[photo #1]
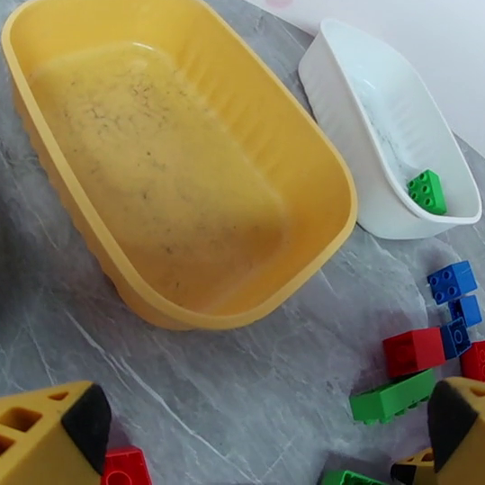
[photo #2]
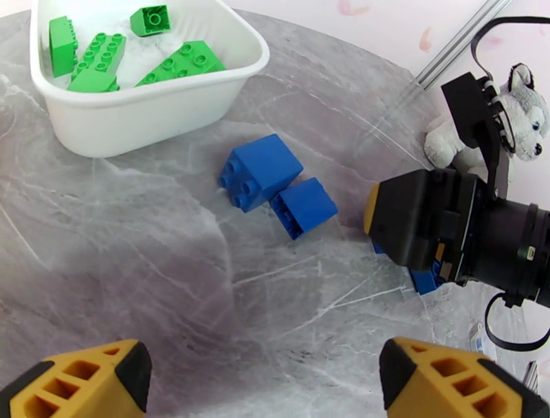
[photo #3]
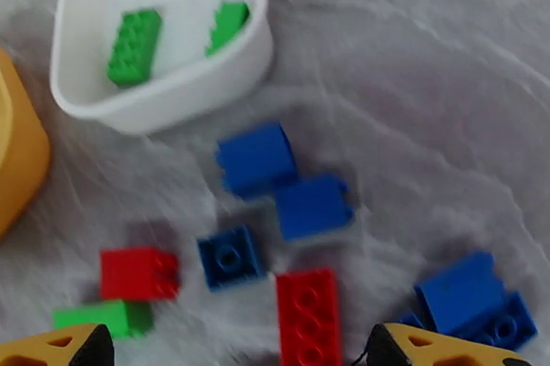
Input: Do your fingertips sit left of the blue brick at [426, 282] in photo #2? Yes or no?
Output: Yes
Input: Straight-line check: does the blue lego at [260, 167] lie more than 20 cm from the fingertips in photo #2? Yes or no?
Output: No
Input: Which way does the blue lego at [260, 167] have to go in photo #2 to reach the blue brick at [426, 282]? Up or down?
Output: Down
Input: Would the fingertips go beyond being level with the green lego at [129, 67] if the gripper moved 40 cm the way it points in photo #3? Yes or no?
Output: Yes
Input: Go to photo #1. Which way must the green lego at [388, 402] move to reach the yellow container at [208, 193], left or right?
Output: Left
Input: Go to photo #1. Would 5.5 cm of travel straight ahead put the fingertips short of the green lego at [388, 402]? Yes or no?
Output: Yes
